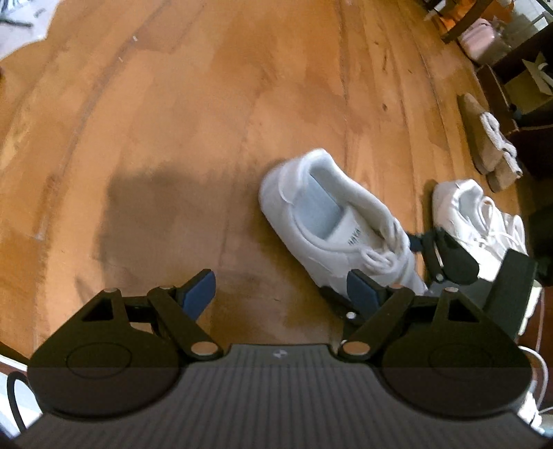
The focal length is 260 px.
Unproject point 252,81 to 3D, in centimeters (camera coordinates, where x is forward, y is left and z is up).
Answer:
(31.0, 3.7, 18.0)

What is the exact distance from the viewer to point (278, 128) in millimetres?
305

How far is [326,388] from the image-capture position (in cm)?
4.8

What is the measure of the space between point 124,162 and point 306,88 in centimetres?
25.9

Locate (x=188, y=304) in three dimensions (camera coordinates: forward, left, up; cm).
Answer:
(9.8, 3.8, -3.6)

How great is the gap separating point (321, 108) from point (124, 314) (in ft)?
1.126

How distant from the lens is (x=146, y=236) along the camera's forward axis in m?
0.227

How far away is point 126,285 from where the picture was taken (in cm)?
20.9

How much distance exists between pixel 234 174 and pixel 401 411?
0.260 m

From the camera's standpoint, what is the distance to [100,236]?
0.686 feet

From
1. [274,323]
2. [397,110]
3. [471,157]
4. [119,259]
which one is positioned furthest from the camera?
[471,157]

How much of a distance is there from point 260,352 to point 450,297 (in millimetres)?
68

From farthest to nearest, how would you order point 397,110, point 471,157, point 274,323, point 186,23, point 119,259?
point 471,157 > point 397,110 > point 186,23 > point 274,323 > point 119,259

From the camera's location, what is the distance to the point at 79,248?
0.650 ft

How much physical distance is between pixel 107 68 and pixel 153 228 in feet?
0.771

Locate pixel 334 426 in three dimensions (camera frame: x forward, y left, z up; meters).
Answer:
(0.037, -0.010, -0.041)

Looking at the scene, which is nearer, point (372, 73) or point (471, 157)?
point (372, 73)

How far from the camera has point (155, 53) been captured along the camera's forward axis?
0.888 feet

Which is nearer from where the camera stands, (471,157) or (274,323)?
(274,323)

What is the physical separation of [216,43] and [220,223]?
26.7 cm

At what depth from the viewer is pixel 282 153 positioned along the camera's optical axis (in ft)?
0.978

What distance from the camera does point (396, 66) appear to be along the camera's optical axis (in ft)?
1.490

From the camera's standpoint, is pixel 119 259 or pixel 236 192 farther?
pixel 236 192
